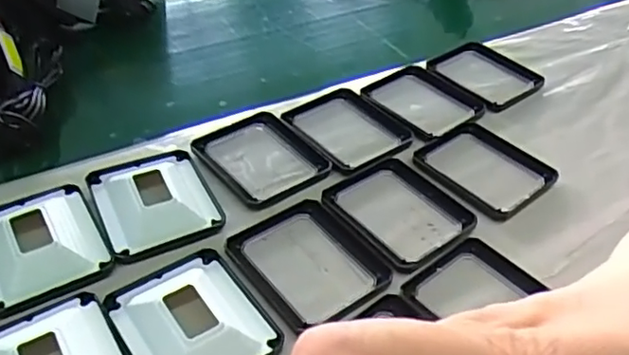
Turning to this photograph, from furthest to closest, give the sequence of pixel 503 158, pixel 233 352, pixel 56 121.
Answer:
pixel 56 121 → pixel 503 158 → pixel 233 352

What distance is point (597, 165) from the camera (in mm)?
448

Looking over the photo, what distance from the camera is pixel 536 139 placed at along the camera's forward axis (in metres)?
0.461

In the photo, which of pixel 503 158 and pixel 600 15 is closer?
pixel 503 158

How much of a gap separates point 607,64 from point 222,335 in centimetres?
44.1

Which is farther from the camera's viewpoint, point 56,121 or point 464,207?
point 56,121

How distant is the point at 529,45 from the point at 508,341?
1.668 feet

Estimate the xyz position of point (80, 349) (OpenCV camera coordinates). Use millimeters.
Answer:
(-112, 82, 296)

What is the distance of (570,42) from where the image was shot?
583 mm

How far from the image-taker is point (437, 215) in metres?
0.394

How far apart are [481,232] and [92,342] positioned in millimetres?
229

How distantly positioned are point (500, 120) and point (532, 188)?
79 millimetres

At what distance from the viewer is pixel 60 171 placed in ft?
1.366

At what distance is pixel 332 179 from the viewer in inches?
16.29

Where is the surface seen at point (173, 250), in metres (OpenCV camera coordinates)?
(-0.082, 0.042, 0.359)

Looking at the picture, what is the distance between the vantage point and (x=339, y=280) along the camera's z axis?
35.1 centimetres

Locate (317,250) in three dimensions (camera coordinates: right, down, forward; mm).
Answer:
(2, 43, 368)

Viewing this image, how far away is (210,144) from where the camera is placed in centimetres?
43.4

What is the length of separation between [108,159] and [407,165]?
0.673ft

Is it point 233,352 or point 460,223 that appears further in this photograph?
point 460,223

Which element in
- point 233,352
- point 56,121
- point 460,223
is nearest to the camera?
point 233,352

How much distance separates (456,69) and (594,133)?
12.2cm

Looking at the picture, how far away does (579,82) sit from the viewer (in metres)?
0.533
